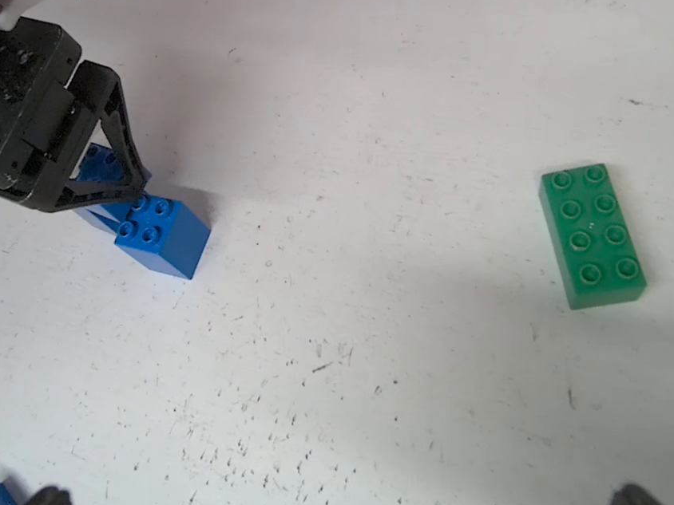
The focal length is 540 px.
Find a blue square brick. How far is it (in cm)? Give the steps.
Location: (160, 234)
Edges: (125, 218), (202, 251)
Apparent size = sqrt((202 - 125)^2 + (251 - 218)^2) = 84 px
Real size ≈ 4.7 cm
Distance from the camera = focal length * real size / apparent size = 540 * 4.7 / 84 = 30.2 cm
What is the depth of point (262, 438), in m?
0.28
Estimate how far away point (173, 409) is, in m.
0.29
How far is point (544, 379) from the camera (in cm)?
25.6
